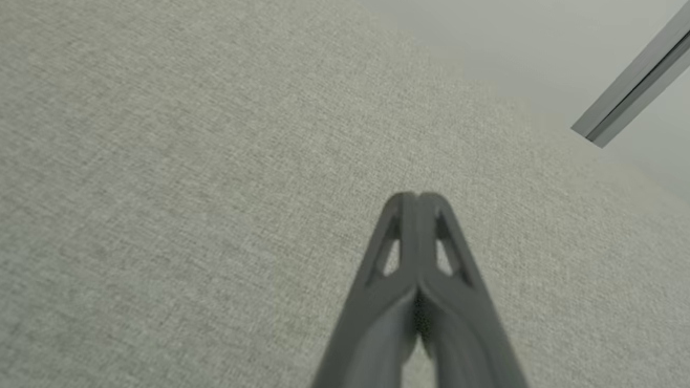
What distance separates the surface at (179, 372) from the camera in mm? That's 161 mm.
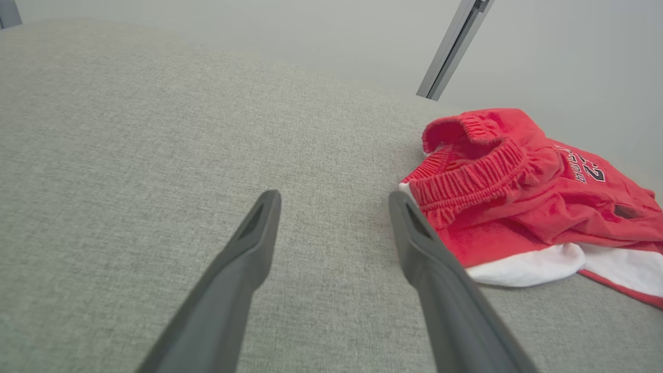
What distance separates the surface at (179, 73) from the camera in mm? That's 279 mm.
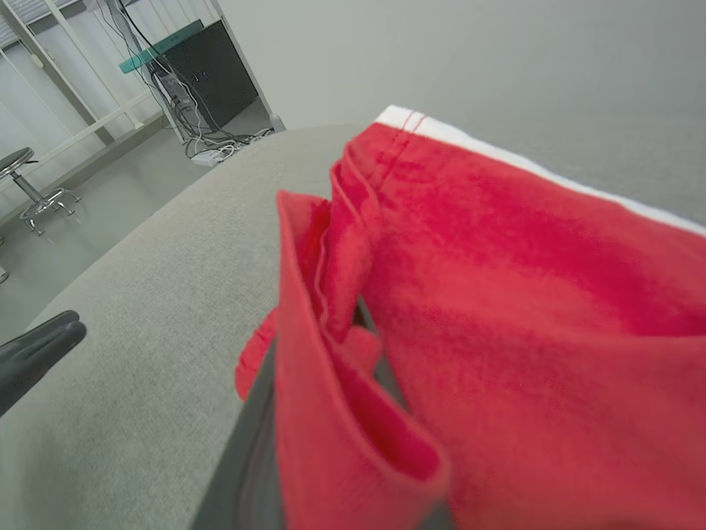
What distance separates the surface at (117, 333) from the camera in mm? That's 286 mm.
